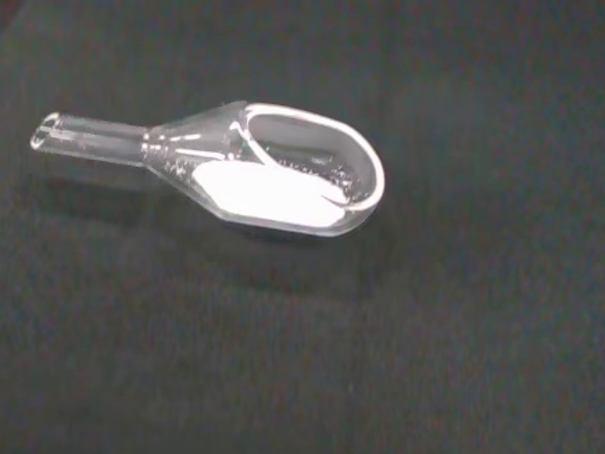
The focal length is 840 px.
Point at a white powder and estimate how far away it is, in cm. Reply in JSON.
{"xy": [264, 195], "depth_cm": 26.2}
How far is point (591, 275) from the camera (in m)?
0.268
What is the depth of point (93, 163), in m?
0.271
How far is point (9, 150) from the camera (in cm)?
27.0
